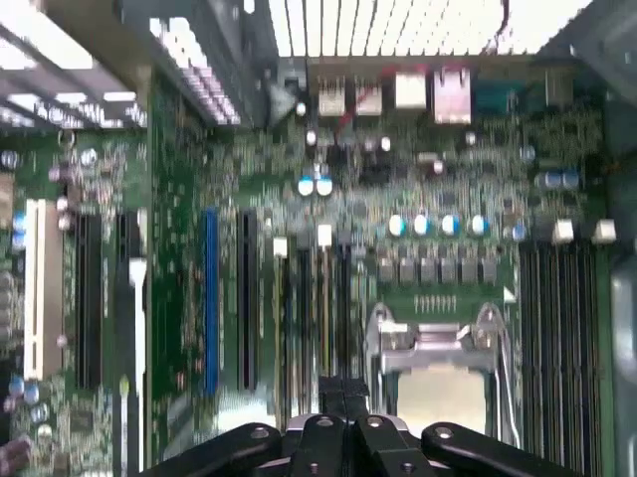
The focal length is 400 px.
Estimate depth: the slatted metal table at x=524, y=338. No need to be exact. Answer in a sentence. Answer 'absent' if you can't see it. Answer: absent
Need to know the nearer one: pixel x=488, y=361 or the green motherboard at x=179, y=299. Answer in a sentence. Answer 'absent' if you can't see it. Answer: Pixel x=488, y=361 and the green motherboard at x=179, y=299 differ in depth, and the closer of them is the green motherboard at x=179, y=299.
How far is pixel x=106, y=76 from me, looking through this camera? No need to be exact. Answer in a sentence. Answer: The estimated depth of pixel x=106, y=76 from the camera is 16cm.
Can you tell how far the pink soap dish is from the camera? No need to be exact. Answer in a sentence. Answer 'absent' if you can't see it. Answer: absent
